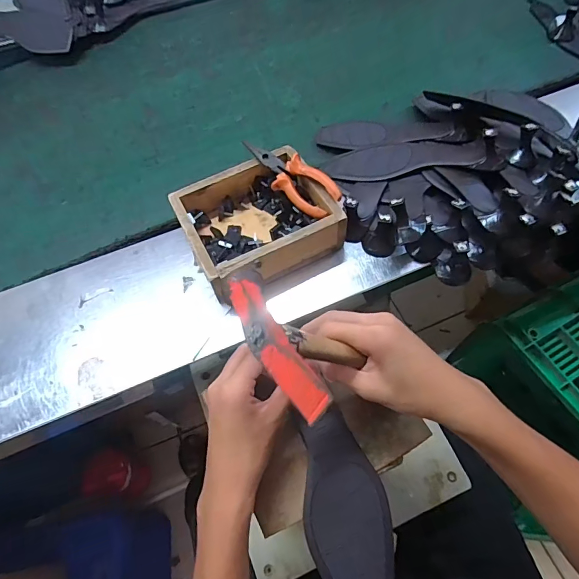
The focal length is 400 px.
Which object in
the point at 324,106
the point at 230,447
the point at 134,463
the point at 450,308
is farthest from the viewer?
the point at 450,308

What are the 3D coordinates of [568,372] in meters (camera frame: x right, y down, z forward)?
(0.461, 0.137, 0.666)

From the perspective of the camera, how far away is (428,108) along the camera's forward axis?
0.628m

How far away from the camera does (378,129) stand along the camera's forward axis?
617 mm

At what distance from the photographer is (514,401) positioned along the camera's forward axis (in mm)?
865

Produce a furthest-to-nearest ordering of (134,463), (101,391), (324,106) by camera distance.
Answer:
1. (134,463)
2. (324,106)
3. (101,391)

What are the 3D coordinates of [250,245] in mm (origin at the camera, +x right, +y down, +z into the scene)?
(-50, -56, 508)

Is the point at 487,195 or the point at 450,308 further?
the point at 450,308

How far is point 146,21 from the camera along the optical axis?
0.844 m

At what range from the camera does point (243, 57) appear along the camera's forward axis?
74.4cm

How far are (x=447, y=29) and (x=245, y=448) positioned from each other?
2.887ft

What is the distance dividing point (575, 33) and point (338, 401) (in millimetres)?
831

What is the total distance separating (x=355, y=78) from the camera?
75.8cm

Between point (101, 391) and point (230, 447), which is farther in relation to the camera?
point (101, 391)

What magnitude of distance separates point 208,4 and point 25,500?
1.143 m

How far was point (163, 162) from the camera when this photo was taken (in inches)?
26.74

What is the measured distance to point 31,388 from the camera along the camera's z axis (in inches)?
18.28

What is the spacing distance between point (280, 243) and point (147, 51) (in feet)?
1.963

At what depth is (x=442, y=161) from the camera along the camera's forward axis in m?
0.544

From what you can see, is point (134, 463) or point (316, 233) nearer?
point (316, 233)

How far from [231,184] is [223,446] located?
339mm

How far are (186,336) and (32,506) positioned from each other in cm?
74.5

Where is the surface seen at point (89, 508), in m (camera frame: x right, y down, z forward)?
(-0.472, 0.517, 0.953)
